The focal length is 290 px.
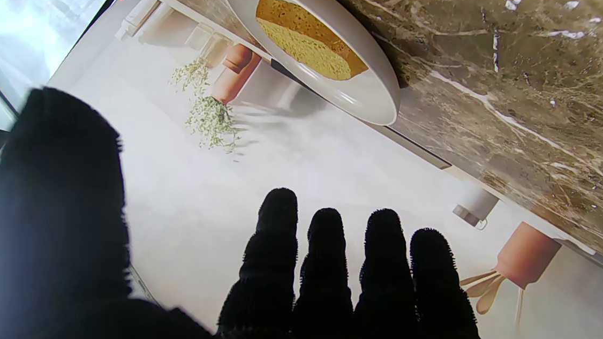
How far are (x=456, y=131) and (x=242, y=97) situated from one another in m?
0.555

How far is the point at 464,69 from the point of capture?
240 millimetres

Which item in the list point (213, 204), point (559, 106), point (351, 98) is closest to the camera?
point (559, 106)

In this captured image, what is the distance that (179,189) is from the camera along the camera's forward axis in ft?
2.481

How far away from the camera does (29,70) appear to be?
1.932 metres

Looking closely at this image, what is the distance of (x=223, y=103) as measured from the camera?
0.784 metres

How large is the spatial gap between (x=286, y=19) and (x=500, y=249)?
538 mm

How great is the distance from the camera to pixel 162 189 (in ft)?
2.525

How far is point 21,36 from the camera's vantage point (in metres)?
2.032

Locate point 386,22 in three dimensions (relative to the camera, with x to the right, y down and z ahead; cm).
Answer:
(7.4, -12.7, 25.6)

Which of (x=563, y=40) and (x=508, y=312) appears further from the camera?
(x=508, y=312)

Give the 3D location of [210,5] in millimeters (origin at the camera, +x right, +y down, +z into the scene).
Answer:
(-168, -303, 557)

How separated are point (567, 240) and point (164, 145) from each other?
0.912 metres

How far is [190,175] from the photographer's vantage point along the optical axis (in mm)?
758

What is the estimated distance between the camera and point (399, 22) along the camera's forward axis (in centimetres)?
24.5

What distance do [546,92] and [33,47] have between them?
8.925 ft

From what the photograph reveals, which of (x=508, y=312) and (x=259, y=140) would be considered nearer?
(x=508, y=312)

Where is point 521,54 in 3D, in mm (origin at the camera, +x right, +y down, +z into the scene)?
(142, -74, 187)

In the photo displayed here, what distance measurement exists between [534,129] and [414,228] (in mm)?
370

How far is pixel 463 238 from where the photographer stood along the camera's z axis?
1.813ft

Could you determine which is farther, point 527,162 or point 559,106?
point 527,162

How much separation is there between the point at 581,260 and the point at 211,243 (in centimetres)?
73.5

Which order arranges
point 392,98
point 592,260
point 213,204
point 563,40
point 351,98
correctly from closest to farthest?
point 563,40
point 392,98
point 351,98
point 592,260
point 213,204
